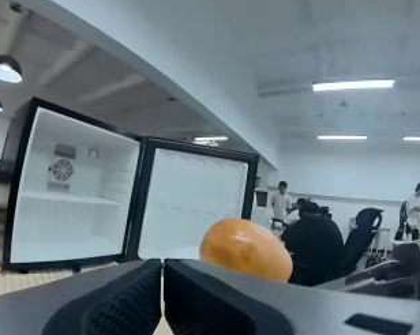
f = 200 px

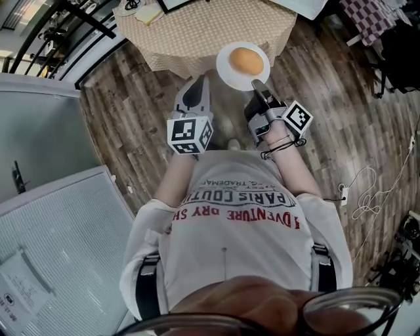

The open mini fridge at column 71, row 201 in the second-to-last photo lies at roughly 560mm from the camera.
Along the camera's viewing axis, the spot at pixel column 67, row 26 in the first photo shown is 1173mm out.
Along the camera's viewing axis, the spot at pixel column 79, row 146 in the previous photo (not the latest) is 719mm out.
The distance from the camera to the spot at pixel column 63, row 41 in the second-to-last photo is 2556mm.
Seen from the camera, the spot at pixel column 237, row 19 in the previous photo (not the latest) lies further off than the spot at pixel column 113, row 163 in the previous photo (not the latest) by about 2065mm.
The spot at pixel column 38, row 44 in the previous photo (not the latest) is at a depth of 2458mm.
